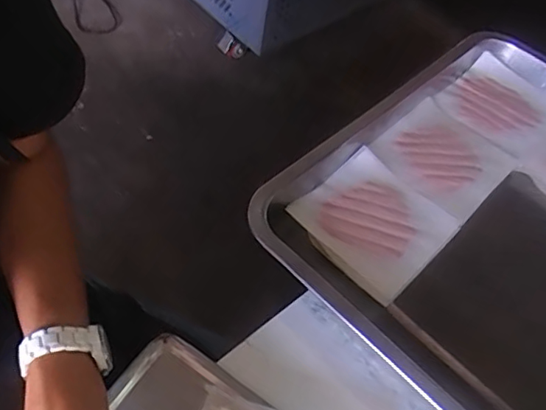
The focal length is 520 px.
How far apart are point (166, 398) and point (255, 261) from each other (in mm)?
843

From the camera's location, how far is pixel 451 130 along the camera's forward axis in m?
0.52

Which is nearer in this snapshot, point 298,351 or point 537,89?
point 298,351

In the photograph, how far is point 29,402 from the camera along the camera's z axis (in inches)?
10.97

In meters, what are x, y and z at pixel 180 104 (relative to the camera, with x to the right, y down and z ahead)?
(-0.289, -0.313, 1.614)

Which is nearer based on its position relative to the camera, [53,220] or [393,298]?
[53,220]

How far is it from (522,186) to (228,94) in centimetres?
125.9

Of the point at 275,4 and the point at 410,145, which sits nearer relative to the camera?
the point at 410,145

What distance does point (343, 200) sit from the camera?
457 mm

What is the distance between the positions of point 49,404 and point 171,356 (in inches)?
4.04

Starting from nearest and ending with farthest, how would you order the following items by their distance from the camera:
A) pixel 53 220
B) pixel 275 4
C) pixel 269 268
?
1. pixel 53 220
2. pixel 269 268
3. pixel 275 4

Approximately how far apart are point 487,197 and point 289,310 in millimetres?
214

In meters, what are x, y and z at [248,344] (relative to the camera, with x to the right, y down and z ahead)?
(-0.018, 0.104, 0.387)

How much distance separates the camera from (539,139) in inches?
20.84

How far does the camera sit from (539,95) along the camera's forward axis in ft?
1.86

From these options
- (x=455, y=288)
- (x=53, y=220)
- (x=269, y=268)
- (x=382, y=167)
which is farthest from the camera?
(x=269, y=268)

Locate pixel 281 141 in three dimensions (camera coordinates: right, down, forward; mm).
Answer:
(26, -203, 1690)

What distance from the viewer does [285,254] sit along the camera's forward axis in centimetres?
38.7

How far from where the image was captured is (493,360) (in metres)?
0.40

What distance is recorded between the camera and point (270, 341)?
15.40 inches

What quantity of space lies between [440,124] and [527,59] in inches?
4.91

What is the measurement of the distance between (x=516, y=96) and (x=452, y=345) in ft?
0.97

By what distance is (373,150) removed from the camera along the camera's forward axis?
49.4 cm
